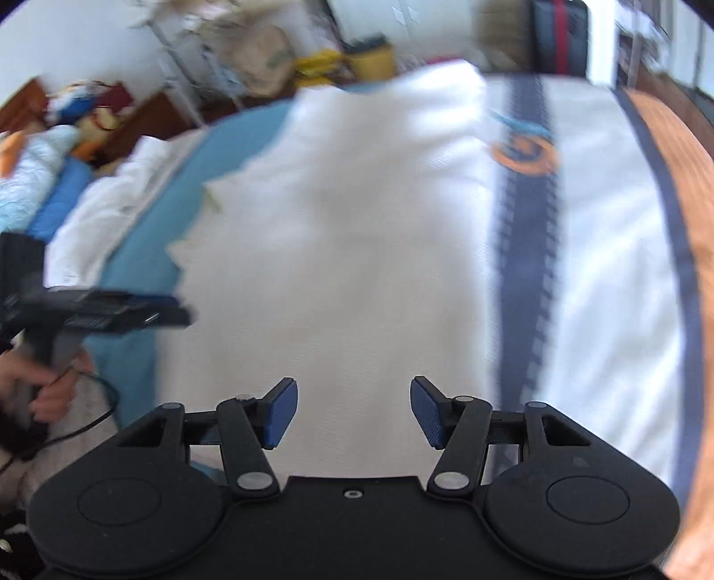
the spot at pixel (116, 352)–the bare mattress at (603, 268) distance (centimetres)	55.4
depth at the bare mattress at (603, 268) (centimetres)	22.1
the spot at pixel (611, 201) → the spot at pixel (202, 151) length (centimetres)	71.1
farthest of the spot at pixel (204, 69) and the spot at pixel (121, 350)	spot at pixel (204, 69)
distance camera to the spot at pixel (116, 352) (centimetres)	36.3
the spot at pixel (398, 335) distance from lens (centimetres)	24.9
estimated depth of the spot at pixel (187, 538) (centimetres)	3.9
